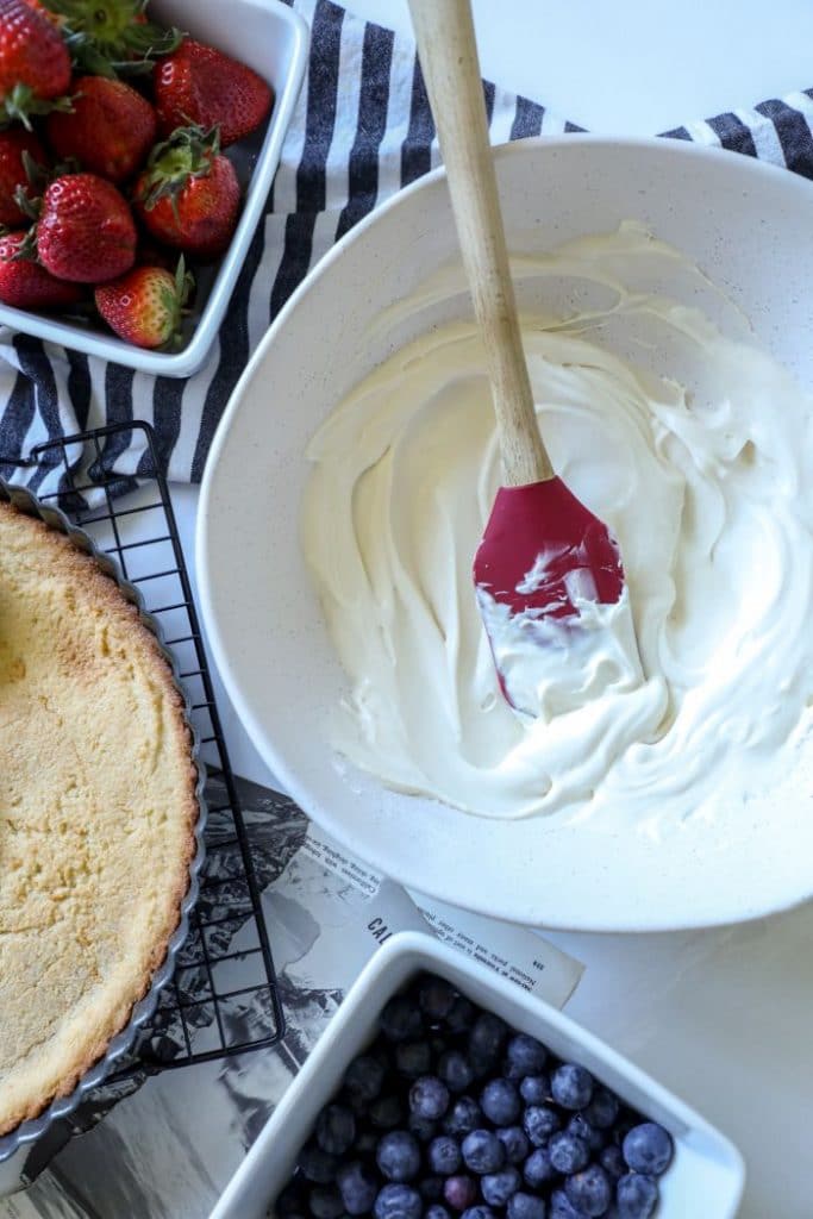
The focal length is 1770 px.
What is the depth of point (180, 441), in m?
0.644
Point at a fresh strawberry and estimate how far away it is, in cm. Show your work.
Position in the image: (189, 193)
Endpoints: (182, 127), (199, 256)
Apparent size = sqrt((199 - 182)**2 + (256 - 127)**2) = 130 px
Real size ~ 4.5 cm
Depth = focal length * real size / apparent size = 1770 * 4.5 / 130 = 61.3 cm
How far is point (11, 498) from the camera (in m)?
0.617
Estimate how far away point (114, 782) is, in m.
0.601
